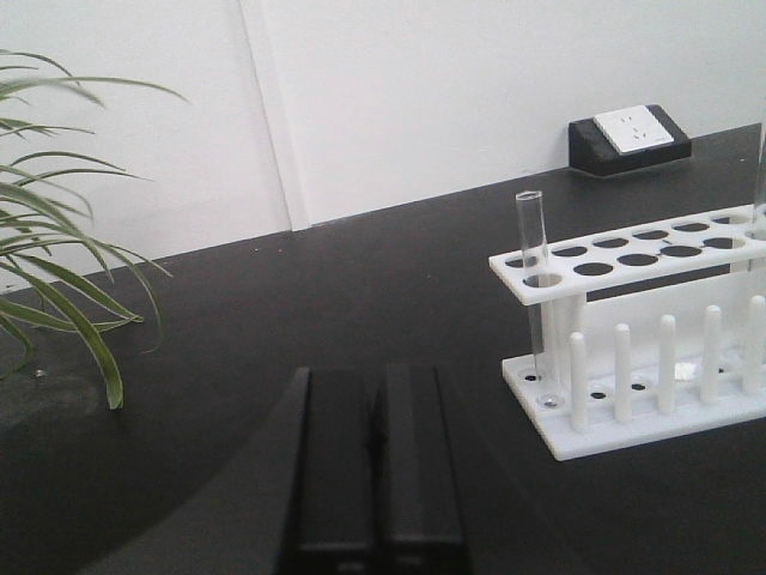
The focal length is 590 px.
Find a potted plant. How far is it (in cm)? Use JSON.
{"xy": [60, 276], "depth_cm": 53.4}
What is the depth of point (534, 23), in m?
0.844
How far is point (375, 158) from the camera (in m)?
0.859
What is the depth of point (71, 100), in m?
0.744
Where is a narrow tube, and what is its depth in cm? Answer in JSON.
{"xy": [533, 230], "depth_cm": 35.6}
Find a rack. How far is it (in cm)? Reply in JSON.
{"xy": [646, 347], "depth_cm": 39.1}
